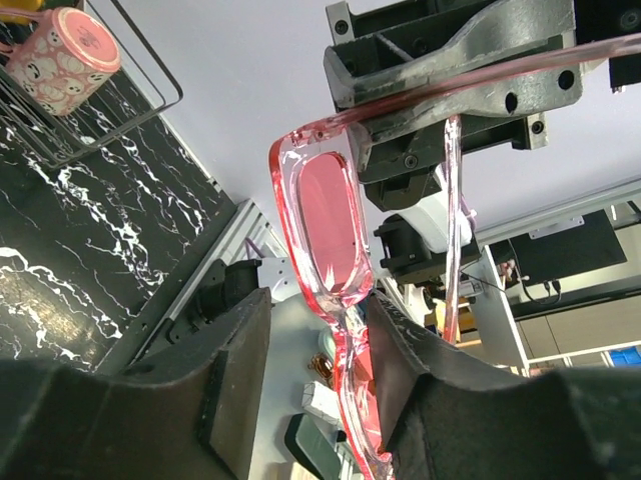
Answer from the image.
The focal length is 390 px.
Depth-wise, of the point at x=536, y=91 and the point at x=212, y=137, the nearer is the point at x=536, y=91.
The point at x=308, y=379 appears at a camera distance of 88.1 centimetres.
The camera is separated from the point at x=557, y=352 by 380.9 centimetres.
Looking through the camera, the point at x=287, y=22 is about 68.0 centimetres away.
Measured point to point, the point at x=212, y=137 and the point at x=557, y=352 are 413.0 centimetres apart.
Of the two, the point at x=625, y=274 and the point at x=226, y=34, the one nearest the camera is the point at x=226, y=34.
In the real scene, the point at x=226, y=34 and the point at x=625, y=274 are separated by 484.8 centimetres, point to point.
